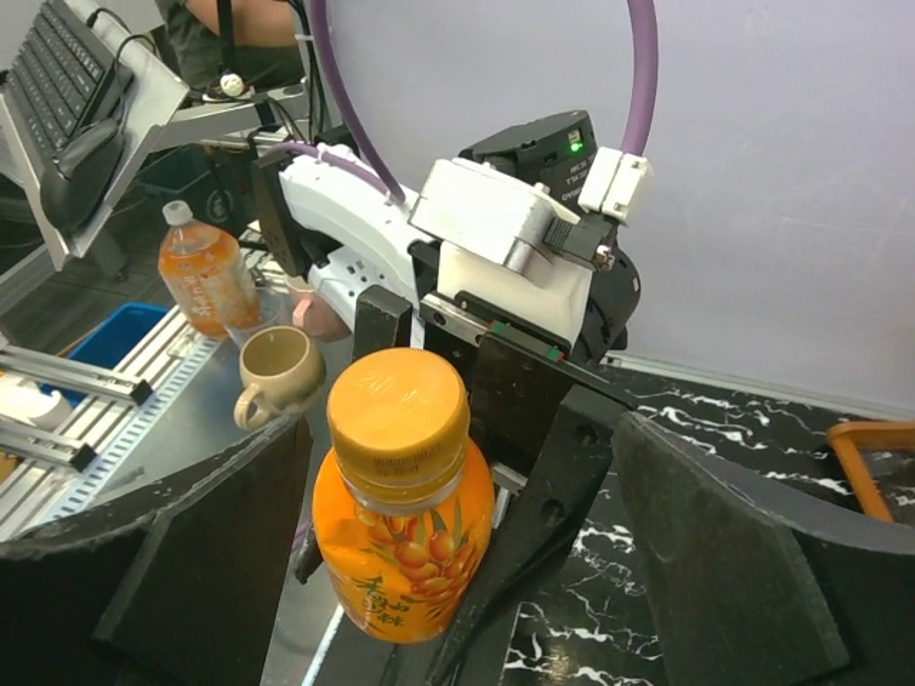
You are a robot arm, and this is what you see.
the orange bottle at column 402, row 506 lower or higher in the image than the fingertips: Lower
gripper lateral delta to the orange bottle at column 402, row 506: 1.6 centimetres to the left
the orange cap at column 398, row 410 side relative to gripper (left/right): Left
